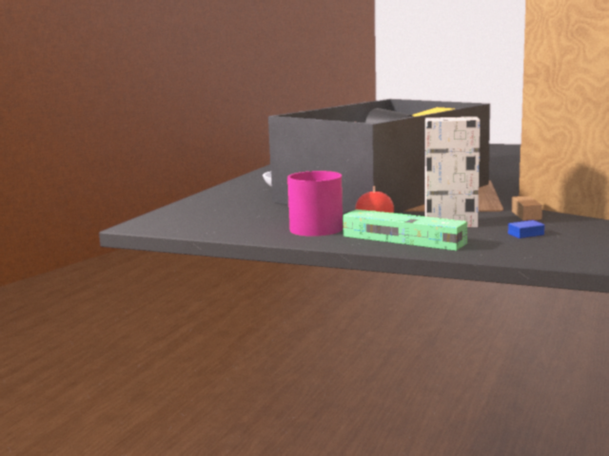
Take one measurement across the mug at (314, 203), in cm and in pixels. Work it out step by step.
Real size ≈ 8.8 cm
Edge pixels: (289, 204), (342, 202)
Size in pixels = √((342 − 289)² + (204 − 202)²) = 53 px
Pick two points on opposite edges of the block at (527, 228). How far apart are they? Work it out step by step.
Real size ≈ 5.5 cm
Edge pixels: (508, 231), (543, 227)
Size in pixels = √((543 − 508)² + (231 − 227)²) = 35 px
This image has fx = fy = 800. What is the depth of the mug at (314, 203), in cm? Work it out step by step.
Depth = focal length × real size ÷ size in pixels = 800 × 8.8 ÷ 53 = 132.8 cm
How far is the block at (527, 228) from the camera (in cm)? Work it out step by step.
Depth = focal length × real size ÷ size in pixels = 800 × 5.5 ÷ 35 = 125.7 cm
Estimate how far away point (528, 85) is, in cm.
141.9
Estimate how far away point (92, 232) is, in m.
4.583
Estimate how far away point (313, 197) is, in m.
1.311
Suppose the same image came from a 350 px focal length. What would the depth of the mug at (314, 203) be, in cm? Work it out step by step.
Depth = focal length × real size ÷ size in pixels = 350 × 8.8 ÷ 53 = 58.1 cm
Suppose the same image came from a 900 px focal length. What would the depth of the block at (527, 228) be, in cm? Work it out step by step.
Depth = focal length × real size ÷ size in pixels = 900 × 5.5 ÷ 35 = 141.4 cm
